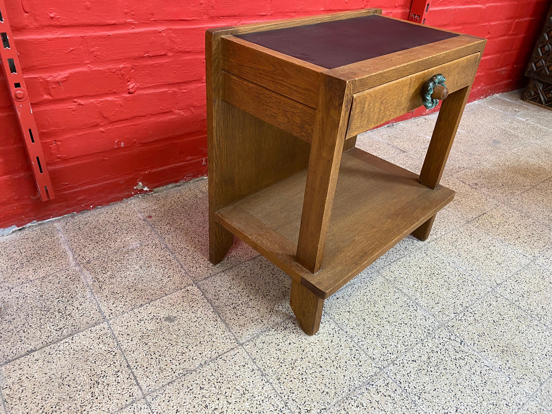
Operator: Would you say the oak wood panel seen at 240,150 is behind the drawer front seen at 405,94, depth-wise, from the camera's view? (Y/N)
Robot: Y.
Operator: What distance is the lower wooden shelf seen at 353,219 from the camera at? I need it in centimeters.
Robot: About 134 cm.
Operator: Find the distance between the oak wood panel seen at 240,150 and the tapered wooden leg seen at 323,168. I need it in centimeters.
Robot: About 31 cm.
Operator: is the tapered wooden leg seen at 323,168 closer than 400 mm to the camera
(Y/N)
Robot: N.
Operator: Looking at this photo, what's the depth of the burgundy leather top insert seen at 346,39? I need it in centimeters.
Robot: About 120 cm.
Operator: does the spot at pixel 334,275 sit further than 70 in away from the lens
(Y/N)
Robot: N.
